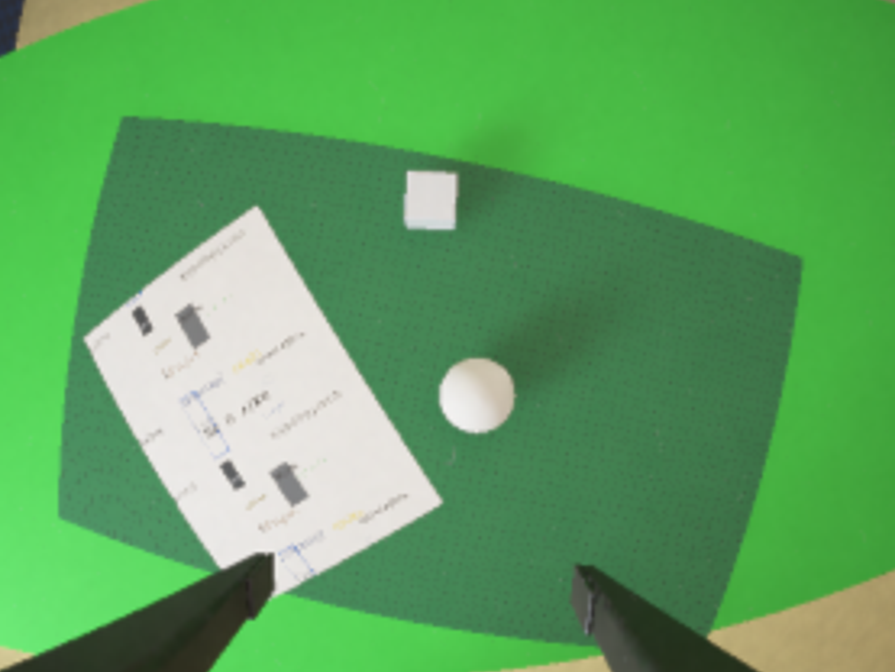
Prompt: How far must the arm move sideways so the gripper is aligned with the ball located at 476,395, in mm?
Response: 27 millimeters right

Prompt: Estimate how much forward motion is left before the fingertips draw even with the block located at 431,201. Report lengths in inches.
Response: 10.2 inches

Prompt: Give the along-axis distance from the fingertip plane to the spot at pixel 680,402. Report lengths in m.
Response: 0.307 meters

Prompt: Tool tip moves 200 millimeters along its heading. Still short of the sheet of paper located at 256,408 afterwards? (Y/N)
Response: Y

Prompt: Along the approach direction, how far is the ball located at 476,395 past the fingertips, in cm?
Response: 24.6 centimeters

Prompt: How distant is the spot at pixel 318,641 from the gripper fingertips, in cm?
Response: 38.6 centimeters

